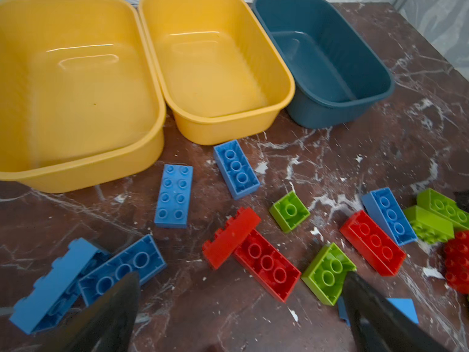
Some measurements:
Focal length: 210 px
If you numbered the red lego at (362,232) and the blue lego at (40,310) from right to left, which would get number 1: the red lego at (362,232) or the blue lego at (40,310)?
the red lego
If I add a logo on one half, which half keeps it off the blue brick at (140,258), left or right?
right
Would pushing the blue brick at (140,258) to the left, as seen from the camera, move it toward the blue lego at (40,310)?
yes
